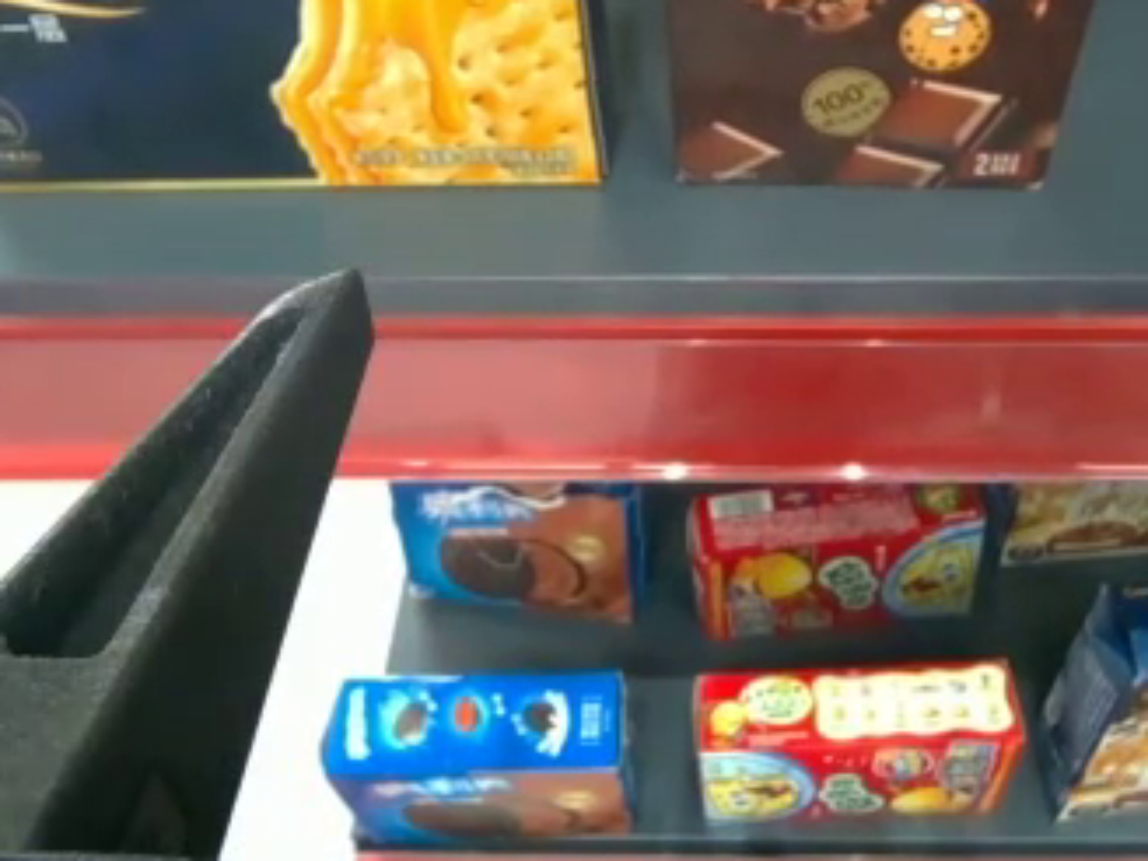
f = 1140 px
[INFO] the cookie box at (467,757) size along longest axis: 5.5 in
